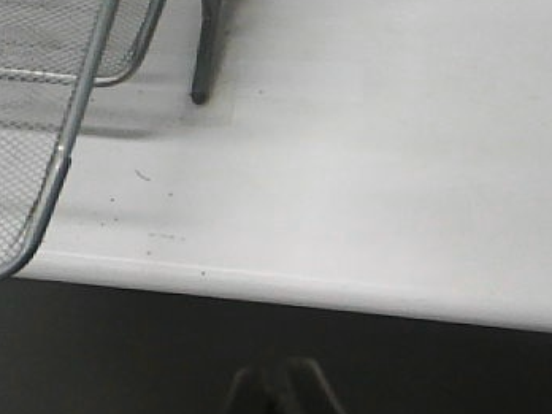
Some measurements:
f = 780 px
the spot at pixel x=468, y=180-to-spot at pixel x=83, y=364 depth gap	74 centimeters
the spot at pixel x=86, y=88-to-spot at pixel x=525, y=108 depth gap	14 centimeters
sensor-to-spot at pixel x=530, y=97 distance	46 centimeters
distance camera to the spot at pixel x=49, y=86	48 centimeters
